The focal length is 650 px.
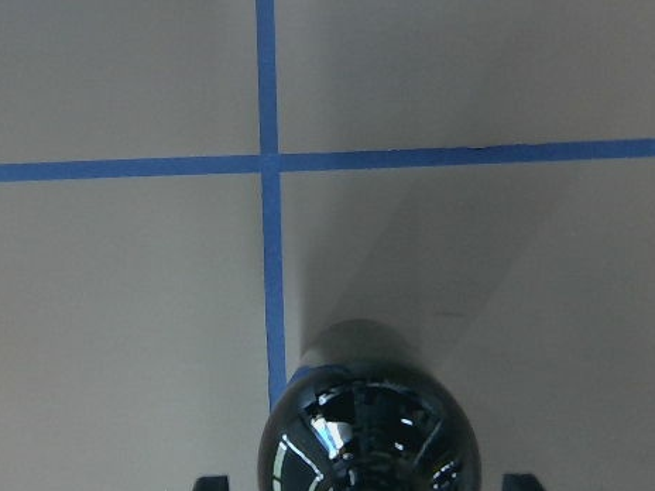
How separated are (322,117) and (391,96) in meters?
0.04

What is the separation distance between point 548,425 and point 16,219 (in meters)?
0.32

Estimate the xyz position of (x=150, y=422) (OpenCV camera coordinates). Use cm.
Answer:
(-9.9, 9.9, 35.9)

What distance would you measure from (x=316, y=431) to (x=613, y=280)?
9.02 inches

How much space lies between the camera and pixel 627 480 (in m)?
0.35

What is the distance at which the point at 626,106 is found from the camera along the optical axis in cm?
35.5

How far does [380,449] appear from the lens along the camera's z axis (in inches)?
7.27

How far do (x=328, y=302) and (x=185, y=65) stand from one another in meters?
0.15

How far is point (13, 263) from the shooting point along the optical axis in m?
0.36

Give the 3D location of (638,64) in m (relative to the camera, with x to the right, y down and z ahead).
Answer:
(0.166, -0.097, 0.355)

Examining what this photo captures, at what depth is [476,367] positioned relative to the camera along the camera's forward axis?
35.6cm

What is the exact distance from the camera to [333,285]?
358mm

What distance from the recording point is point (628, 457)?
354 millimetres

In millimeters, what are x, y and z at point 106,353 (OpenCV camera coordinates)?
(-123, 60, 360)

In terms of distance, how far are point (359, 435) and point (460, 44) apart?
24.4 centimetres

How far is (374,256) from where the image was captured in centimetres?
35.8

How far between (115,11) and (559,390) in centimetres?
32.0

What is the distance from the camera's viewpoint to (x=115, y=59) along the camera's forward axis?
361 millimetres
